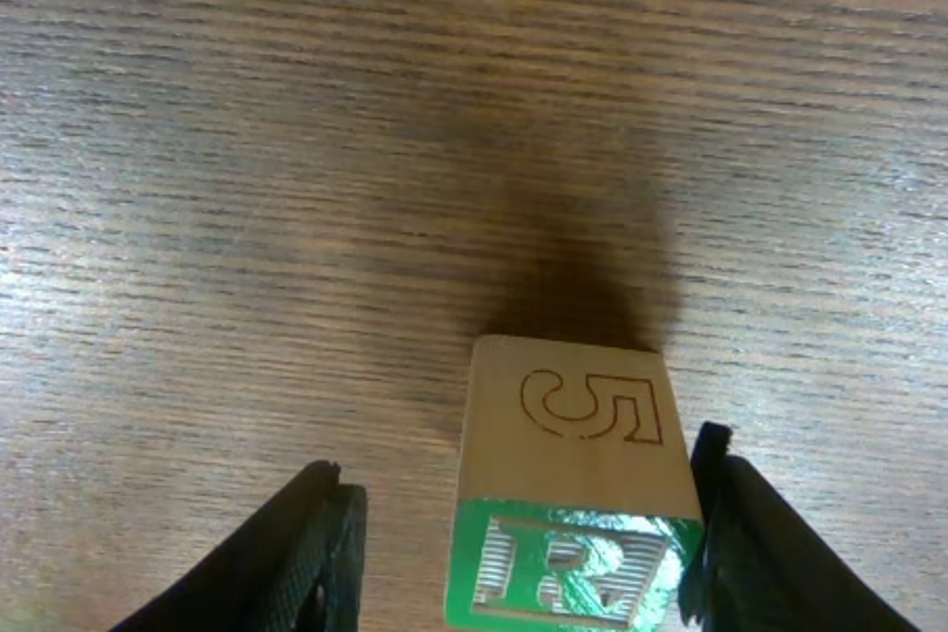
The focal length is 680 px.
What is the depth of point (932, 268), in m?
0.096
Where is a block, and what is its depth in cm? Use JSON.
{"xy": [576, 524], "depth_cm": 7.9}
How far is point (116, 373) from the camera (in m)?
0.115
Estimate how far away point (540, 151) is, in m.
0.090
